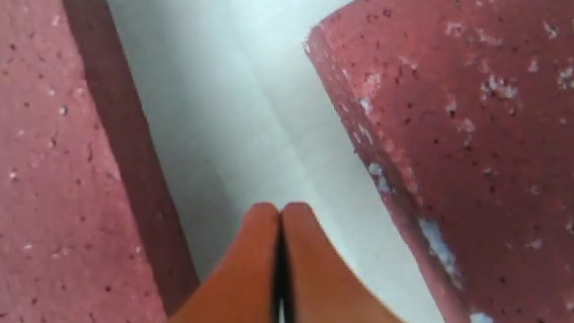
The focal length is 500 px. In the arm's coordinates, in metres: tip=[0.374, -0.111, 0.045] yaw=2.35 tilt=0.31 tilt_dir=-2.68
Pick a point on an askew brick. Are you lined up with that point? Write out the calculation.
Askew brick: at (13, 143)
Spot straight below the gripper: (264, 193)
Offset right in the image: about -0.062 m
Offset up in the image: about 0.024 m
Image right, in the arm's axes = (cos(yaw), sin(yaw)) = (cos(2.35), sin(2.35)) = (-0.703, 0.711)
Image up, in the arm's axes = (-sin(yaw), cos(yaw)) = (-0.711, -0.703)
Move = offset right * image right + offset up * image up = -0.062 * (-0.703, 0.711) + 0.024 * (-0.711, -0.703) = (0.027, -0.061) m
Target = tip + move = (0.374, -0.111) + (0.027, -0.061) = (0.401, -0.172) m
Distance to move = sqrt(0.027^2 + (-0.061)^2) = 0.067 m
Lined up (within 0.02 m)? 0.067 >= 0.02, so no
